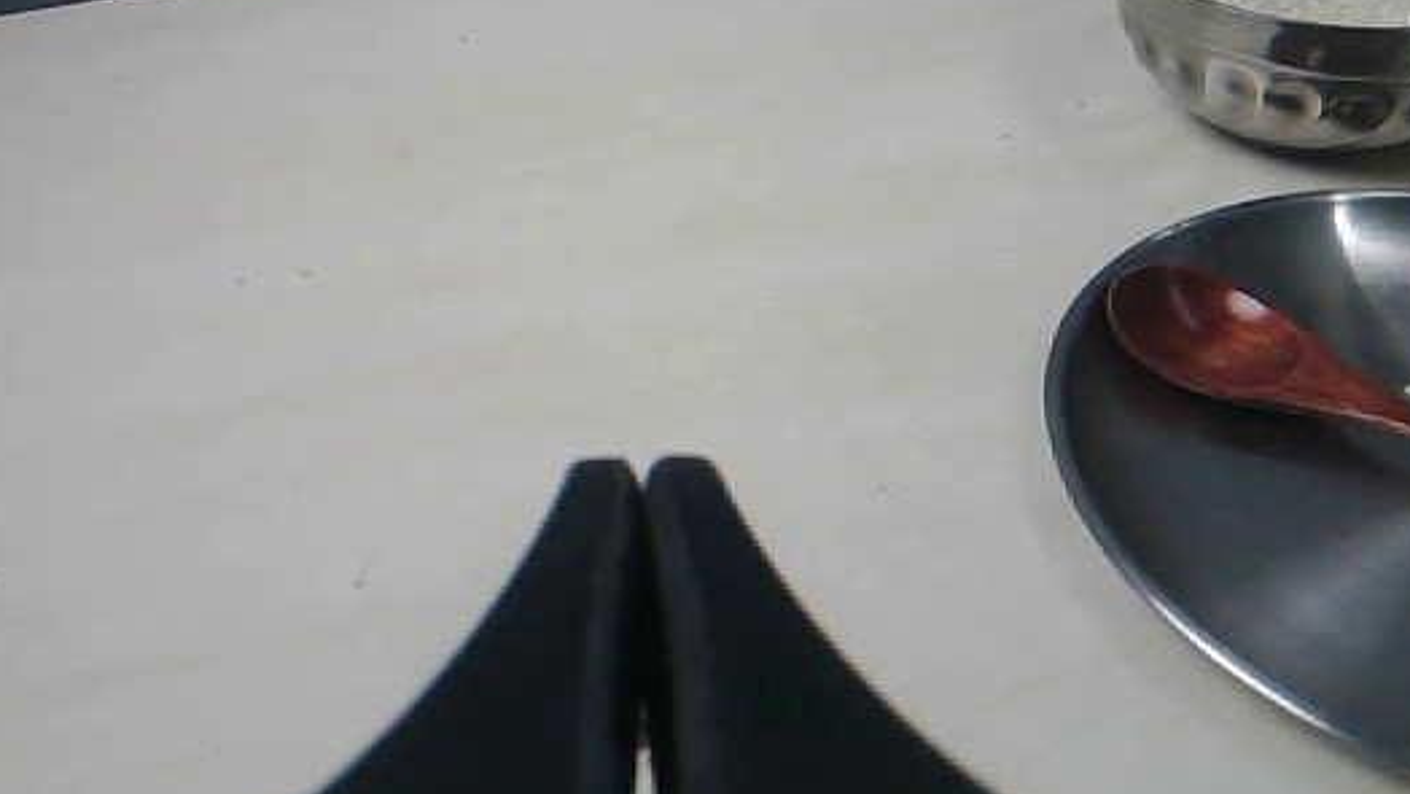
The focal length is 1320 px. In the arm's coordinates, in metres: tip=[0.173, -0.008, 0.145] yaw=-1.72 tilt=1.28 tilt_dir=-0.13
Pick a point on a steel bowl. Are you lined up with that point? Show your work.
Steel bowl: at (1306, 36)
Spot straight below the gripper: below the image
Offset right in the image ~ 0.192 m
Offset up in the image ~ 0.268 m
Image right, in the arm's axes = (cos(yaw), sin(yaw)) = (cos(-1.72), sin(-1.72)) = (-0.149, -0.989)
Image up, in the arm's axes = (-sin(yaw), cos(yaw)) = (0.989, -0.149)
Move = offset right * image right + offset up * image up = 0.192 * (-0.149, -0.989) + 0.268 * (0.989, -0.149) = (0.236, -0.230) m
New position = tip + move = (0.173, -0.008) + (0.236, -0.230) = (0.409, -0.238) m
Distance to move = sqrt(0.236**2 + (-0.230)**2) = 0.330 m
Lined up (within 0.02 m)? 0.330 >= 0.02, so no
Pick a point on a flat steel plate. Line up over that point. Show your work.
Flat steel plate: at (1276, 563)
Spot straight below the gripper: below the image
Offset right in the image ~ 0.140 m
Offset up in the image ~ 0.121 m
Image right, in the arm's axes = (cos(yaw), sin(yaw)) = (cos(-1.72), sin(-1.72)) = (-0.149, -0.989)
Image up, in the arm's axes = (-sin(yaw), cos(yaw)) = (0.989, -0.149)
Move = offset right * image right + offset up * image up = 0.140 * (-0.149, -0.989) + 0.121 * (0.989, -0.149) = (0.099, -0.156) m
New position = tip + move = (0.173, -0.008) + (0.099, -0.156) = (0.272, -0.164) m
Distance to move = sqrt(0.099**2 + (-0.156)**2) = 0.185 m
Lined up before the move (within 0.02 m)? 0.185 >= 0.02, so no
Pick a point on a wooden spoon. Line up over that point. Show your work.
Wooden spoon: at (1268, 356)
Spot straight below the gripper: below the image
Offset right in the image ~ 0.160 m
Offset up in the image ~ 0.184 m
Image right, in the arm's axes = (cos(yaw), sin(yaw)) = (cos(-1.72), sin(-1.72)) = (-0.149, -0.989)
Image up, in the arm's axes = (-sin(yaw), cos(yaw)) = (0.989, -0.149)
Move = offset right * image right + offset up * image up = 0.160 * (-0.149, -0.989) + 0.184 * (0.989, -0.149) = (0.158, -0.186) m
New position = tip + move = (0.173, -0.008) + (0.158, -0.186) = (0.331, -0.194) m
Distance to move = sqrt(0.158**2 + (-0.186)**2) = 0.244 m
Lined up before the move (within 0.02 m)? 0.244 >= 0.02, so no
